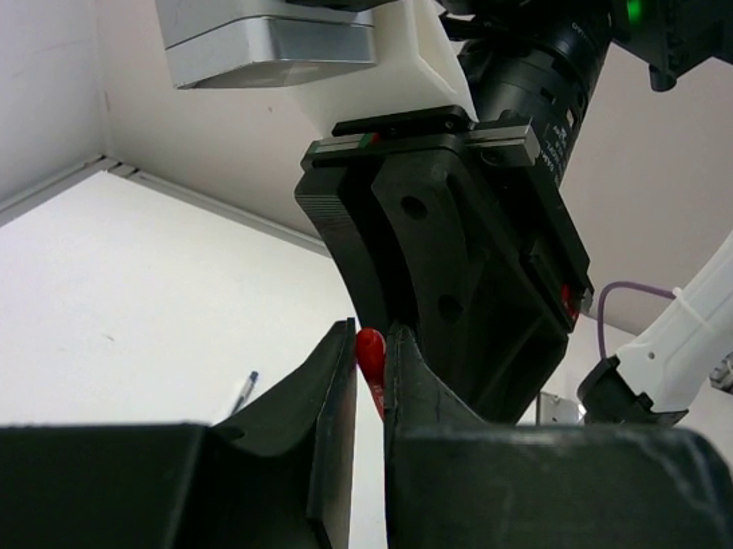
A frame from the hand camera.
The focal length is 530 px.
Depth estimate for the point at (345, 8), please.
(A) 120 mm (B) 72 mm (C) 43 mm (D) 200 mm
A
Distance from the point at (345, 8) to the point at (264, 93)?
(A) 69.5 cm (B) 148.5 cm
A
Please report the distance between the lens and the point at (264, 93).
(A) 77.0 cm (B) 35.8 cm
A
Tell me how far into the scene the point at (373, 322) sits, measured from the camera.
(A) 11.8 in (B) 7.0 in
B
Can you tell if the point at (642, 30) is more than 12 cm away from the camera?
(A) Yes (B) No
A
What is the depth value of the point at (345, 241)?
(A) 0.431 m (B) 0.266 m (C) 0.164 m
C
